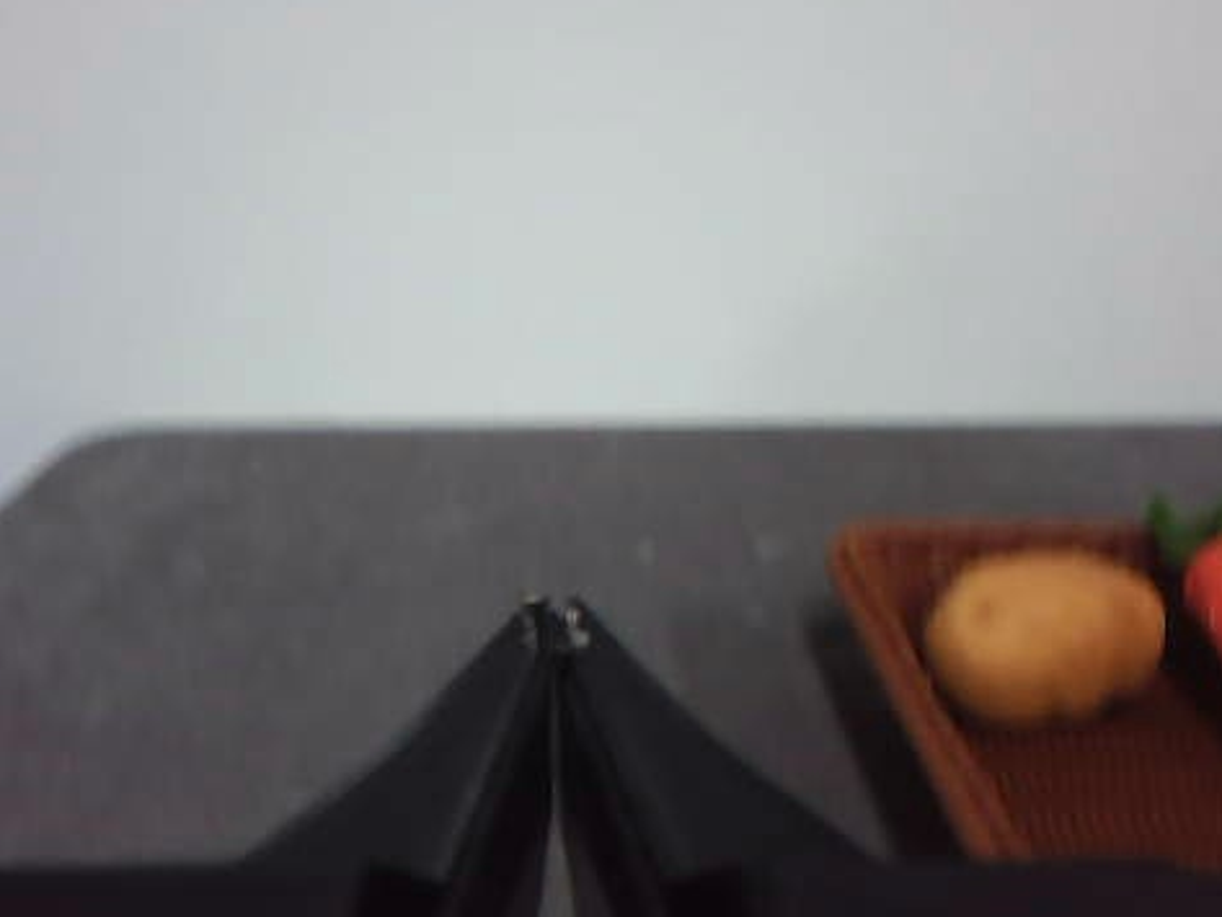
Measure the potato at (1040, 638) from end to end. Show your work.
Physical span: about 9.0 cm
Opposite edges: (926, 638), (1163, 638)
Span in pixels = 1163 - 926 = 237 px
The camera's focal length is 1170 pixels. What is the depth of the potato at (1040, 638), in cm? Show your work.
Distance from the camera = focal length * physical span / span in pixels = 1170 * 9.0 / 237 = 44.4 cm
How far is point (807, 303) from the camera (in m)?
0.77
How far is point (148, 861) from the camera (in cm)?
39.5
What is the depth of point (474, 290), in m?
0.76
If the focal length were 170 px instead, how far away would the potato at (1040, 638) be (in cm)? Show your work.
Distance from the camera = focal length * physical span / span in pixels = 170 * 9.0 / 237 = 6.5 cm
